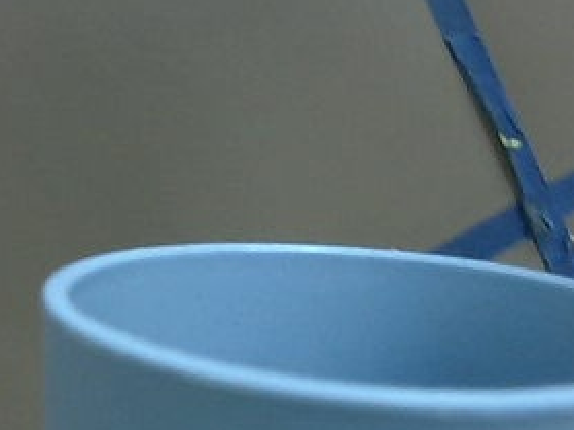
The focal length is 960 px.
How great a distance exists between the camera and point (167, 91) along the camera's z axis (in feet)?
0.73

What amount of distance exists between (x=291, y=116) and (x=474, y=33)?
0.177 feet

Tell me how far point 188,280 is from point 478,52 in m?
0.12

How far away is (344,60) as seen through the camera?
0.24 m

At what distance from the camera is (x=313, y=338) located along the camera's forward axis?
0.554 ft

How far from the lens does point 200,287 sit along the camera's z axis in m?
0.17

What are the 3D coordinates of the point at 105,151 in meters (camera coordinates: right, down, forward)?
(-0.042, -0.015, 0.218)

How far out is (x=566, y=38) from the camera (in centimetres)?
25.6

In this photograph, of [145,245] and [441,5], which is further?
[441,5]

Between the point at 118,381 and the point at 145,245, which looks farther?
the point at 145,245

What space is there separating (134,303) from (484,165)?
119 mm

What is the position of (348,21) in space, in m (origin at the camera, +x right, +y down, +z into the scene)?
(0.015, -0.048, 0.236)

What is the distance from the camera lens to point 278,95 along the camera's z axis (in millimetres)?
231

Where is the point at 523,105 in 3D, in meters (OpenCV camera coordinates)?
(0.062, -0.029, 0.252)

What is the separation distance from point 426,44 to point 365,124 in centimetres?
2.6

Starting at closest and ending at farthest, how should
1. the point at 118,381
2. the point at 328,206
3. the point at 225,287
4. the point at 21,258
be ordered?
the point at 118,381 → the point at 225,287 → the point at 21,258 → the point at 328,206

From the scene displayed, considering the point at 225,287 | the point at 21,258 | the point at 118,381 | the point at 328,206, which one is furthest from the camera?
the point at 328,206

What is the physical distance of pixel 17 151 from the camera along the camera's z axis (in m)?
0.21

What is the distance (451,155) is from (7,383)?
0.12m

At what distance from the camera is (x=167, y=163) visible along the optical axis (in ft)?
0.73

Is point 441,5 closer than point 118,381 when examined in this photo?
No

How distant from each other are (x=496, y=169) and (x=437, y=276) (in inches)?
2.96

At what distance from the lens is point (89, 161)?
0.711ft
